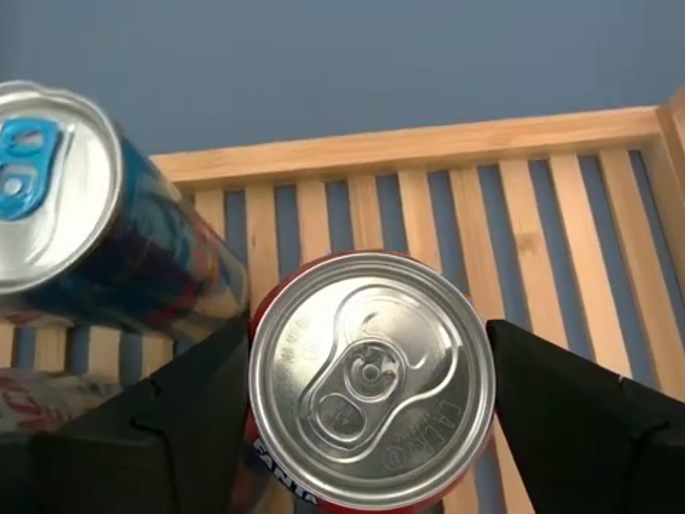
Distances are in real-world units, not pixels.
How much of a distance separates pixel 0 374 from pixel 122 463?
0.117 metres

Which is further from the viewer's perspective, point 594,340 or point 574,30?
point 574,30

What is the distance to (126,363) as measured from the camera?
217mm

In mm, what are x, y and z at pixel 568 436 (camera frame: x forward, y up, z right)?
(75, -29, 37)

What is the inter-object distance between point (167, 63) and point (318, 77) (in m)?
0.097

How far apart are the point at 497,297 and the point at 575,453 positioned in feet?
0.524

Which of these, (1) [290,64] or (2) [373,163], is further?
(1) [290,64]

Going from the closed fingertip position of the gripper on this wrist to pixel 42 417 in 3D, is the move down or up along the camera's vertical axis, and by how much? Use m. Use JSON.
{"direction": "down", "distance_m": 0.027}

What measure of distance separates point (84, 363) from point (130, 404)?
184 millimetres

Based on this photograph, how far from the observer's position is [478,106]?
277 mm

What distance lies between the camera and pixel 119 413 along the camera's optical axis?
0.062 metres

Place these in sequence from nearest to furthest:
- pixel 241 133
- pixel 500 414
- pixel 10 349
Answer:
pixel 500 414 → pixel 10 349 → pixel 241 133

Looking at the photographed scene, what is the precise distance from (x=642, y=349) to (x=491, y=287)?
8.2cm

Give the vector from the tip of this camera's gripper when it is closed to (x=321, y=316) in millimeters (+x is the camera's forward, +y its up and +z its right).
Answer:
(9, 5, -12)

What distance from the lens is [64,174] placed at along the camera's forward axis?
9.8 centimetres

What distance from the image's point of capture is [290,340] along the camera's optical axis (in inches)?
4.58

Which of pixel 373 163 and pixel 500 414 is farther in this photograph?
pixel 373 163

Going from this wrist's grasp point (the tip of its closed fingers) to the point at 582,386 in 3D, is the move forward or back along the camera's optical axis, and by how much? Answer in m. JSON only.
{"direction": "back", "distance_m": 0.037}

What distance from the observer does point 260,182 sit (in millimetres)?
244

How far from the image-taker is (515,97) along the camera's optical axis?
27.9 centimetres

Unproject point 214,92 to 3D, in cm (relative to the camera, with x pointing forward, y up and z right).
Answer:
(28.2, 10.1, -7.9)

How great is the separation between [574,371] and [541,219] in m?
0.185

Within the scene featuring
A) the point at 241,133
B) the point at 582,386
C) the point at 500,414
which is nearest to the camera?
the point at 582,386

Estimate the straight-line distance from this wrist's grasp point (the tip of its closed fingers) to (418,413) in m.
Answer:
0.022

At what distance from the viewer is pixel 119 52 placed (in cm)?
29.0

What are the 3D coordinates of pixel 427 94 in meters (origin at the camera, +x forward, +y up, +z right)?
(0.280, 0.097, 0.051)

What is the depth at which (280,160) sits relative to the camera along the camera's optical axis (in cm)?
23.9
